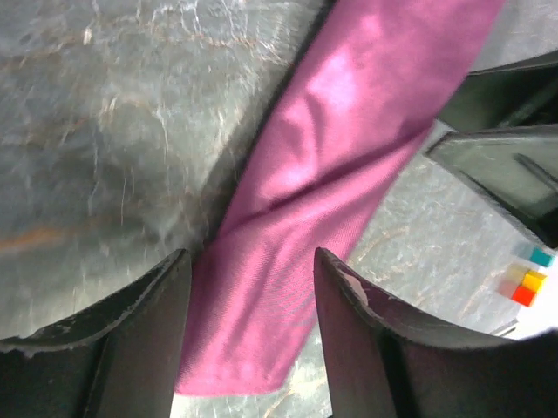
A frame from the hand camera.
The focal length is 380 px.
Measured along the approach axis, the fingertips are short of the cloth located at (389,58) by 76 millimetres.
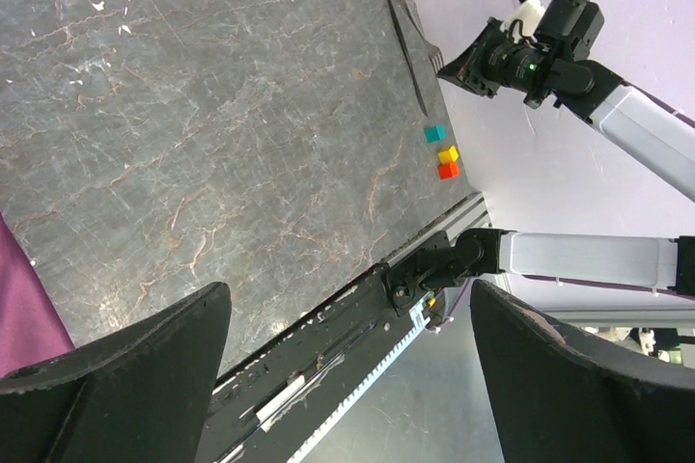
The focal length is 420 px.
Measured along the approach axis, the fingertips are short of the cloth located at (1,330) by 43 millimetres.
